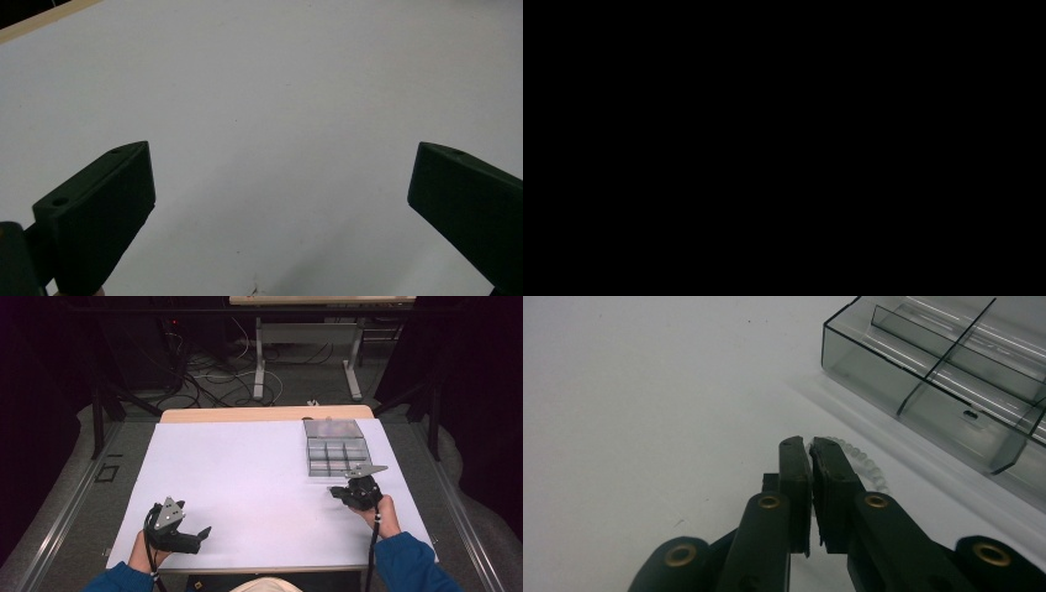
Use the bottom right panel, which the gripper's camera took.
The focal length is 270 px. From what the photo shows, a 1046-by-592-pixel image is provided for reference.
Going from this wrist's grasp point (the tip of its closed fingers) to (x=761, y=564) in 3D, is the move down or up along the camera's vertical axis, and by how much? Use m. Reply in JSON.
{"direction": "down", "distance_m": 0.017}

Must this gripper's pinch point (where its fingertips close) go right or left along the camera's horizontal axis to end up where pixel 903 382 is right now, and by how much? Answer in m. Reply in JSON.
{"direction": "right", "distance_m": 0.056}

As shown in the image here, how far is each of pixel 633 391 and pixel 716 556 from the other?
0.175 metres

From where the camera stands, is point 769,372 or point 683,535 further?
point 769,372

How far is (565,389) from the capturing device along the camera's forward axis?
19.9cm

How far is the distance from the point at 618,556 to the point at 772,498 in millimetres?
116

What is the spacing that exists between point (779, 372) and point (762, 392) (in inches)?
0.90

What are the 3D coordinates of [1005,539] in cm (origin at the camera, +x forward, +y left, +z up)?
(13.7, -11.4, -4.9)

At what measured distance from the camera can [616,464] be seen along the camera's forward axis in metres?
0.166

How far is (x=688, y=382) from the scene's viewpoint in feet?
0.650

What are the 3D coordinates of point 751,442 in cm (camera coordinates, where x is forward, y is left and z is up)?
(17.1, 2.0, 0.1)

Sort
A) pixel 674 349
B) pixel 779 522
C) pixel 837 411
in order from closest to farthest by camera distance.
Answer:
pixel 779 522
pixel 837 411
pixel 674 349

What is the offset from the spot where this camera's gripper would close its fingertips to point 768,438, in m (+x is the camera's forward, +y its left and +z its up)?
(0.059, 0.019, 0.010)

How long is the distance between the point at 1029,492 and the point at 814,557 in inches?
4.73

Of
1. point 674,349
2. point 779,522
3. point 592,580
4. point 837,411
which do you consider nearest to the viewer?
point 779,522

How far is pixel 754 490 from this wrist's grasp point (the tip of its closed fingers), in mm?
54

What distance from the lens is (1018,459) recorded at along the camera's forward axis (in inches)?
5.06

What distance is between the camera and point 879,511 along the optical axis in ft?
0.216

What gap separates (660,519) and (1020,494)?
19.8 centimetres

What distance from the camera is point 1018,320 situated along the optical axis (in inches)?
7.84

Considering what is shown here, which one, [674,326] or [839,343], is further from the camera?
[674,326]

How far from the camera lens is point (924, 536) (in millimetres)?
57

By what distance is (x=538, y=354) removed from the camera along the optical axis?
8.62 inches

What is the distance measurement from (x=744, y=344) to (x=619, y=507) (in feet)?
0.478

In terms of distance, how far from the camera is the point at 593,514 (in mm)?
152

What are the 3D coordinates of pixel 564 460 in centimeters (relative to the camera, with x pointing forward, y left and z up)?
(16.9, 14.0, -1.1)

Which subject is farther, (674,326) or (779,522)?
(674,326)
